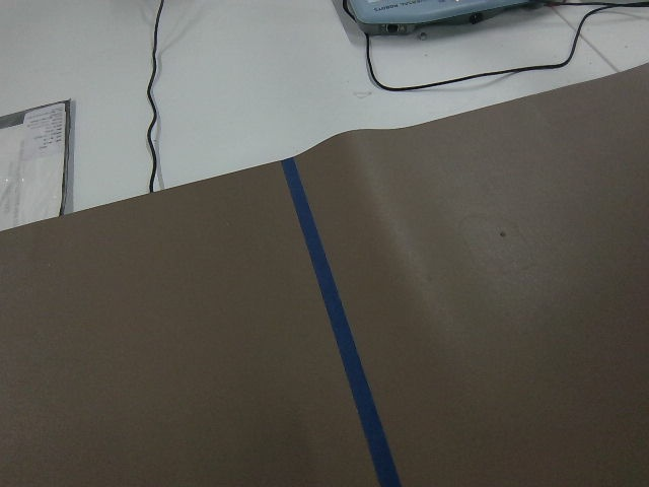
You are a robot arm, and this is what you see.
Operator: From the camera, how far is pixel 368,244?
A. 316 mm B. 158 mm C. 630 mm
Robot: A
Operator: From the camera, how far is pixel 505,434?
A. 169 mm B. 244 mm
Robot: B
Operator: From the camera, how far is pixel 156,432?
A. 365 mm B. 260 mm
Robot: B
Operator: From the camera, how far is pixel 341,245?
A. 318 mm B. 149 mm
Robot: A
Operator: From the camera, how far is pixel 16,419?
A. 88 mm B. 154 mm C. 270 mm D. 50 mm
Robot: C
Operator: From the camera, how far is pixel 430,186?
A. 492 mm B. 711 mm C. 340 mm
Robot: C
